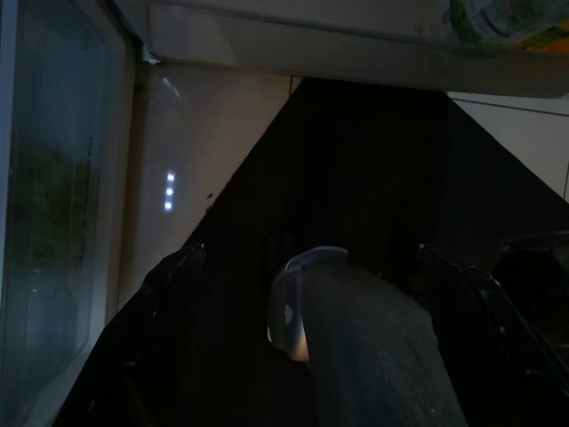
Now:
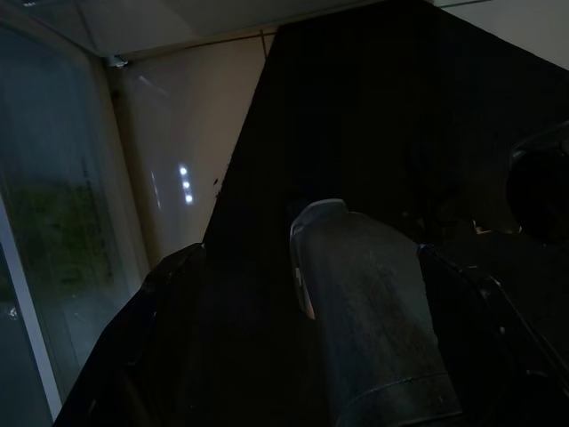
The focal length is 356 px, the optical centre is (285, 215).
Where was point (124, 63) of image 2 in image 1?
[157, 61]
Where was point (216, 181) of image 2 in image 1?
[210, 196]
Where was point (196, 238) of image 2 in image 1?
[175, 246]
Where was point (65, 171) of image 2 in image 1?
[70, 144]
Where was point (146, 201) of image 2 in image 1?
[135, 196]
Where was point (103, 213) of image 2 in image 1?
[93, 195]
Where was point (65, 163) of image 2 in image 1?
[73, 137]
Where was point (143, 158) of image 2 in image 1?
[146, 154]
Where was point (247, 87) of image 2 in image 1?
[264, 117]
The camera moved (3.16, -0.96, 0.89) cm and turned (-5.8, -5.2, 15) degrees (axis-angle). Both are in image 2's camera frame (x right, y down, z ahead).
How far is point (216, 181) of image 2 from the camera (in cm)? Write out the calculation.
Match in image 1: (210, 196)
Lens distortion: small
With the camera's turn undone = (210, 196) rotated by (5.8, 5.2, -15) degrees = (235, 176)
Parallax in x = 235 - 216 = 19 px
Pixels from centre = 235 - 285 = -50 px
Depth = (focal length * move right - pixels from centre * move ahead) / parallax = (356 * 3.16 - (-50) * 0.89) / 19 = (1124.96 - (-44.5)) / 19 = 1169.46 / 19 = 61.6 cm
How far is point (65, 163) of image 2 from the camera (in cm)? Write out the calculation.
Match in image 1: (73, 137)
Lens distortion: small
With the camera's turn undone = (73, 137) rotated by (5.8, 5.2, -15) degrees = (94, 156)
Parallax in x = 94 - 65 = 29 px
Pixels from centre = 94 - 285 = -191 px
Depth = (focal length * move right - pixels from centre * move ahead) / parallax = (356 * 3.16 - (-191) * 0.89) / 29 = (1124.96 - (-169.99)) / 29 = 1294.95 / 29 = 44.7 cm
